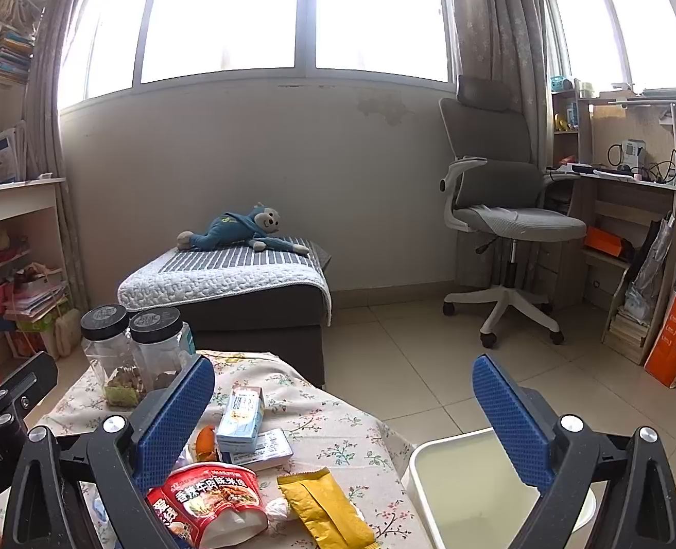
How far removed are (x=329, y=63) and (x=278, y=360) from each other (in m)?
1.280

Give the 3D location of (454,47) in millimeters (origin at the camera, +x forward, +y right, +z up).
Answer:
(1216, 580, 1139)

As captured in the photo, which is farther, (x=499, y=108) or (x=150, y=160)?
(x=499, y=108)

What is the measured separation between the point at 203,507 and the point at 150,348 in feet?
0.872

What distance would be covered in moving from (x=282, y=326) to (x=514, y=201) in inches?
45.47

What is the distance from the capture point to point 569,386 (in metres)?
0.801

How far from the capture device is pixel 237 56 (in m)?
1.117

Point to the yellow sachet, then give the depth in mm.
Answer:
[327,518], 268 mm

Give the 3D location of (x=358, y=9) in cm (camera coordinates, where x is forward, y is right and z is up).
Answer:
(113.5, 9.1, 128.2)

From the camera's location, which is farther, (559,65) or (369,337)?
(559,65)

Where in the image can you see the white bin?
(448, 546)

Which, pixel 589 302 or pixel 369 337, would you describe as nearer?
pixel 369 337

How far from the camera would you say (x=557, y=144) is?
1431mm

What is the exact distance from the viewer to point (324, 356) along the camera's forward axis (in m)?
1.108

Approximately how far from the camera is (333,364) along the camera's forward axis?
1061mm

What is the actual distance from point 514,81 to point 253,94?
1281 millimetres

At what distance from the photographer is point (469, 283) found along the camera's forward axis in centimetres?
152.8

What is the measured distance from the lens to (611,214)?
1.125 m

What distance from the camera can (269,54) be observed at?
1140mm
